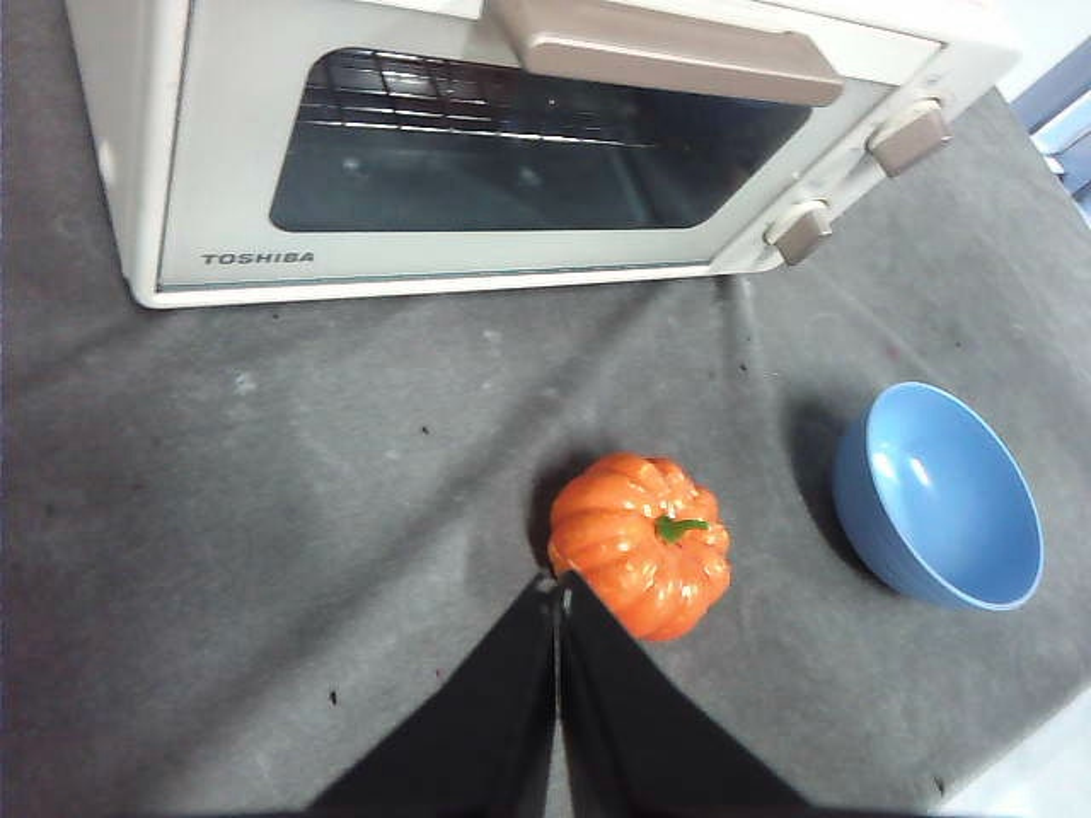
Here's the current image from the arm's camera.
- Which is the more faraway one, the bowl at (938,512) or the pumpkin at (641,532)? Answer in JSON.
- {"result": "bowl"}
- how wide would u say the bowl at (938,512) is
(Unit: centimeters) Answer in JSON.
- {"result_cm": 13.0}
